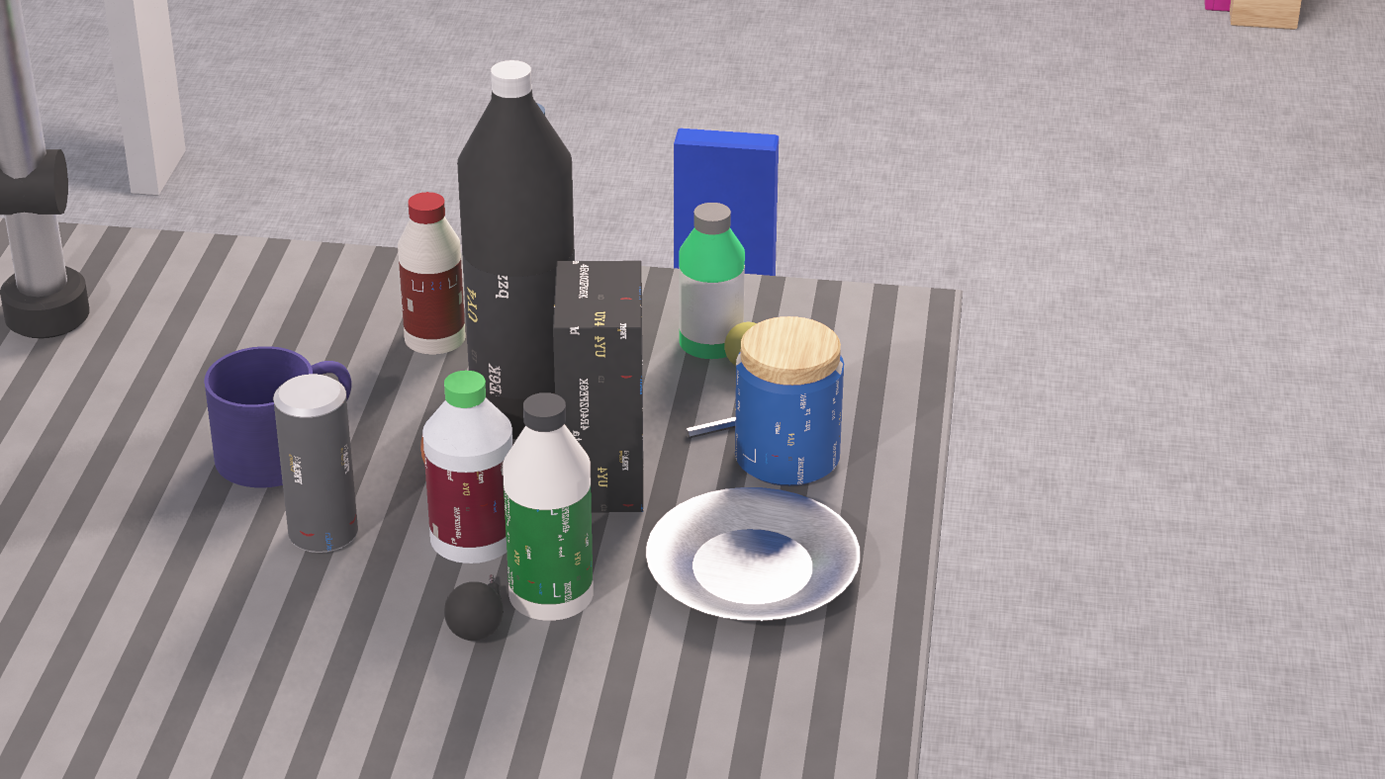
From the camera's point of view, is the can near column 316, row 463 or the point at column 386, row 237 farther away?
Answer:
The point at column 386, row 237
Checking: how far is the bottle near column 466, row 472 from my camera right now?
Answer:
6.3 ft
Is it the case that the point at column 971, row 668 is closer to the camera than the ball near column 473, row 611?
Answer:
No
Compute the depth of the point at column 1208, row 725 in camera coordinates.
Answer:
9.3 ft
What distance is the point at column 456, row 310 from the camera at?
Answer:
7.1 ft
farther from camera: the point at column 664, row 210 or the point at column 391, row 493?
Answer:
The point at column 664, row 210
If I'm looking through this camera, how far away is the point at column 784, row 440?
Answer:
6.6 ft
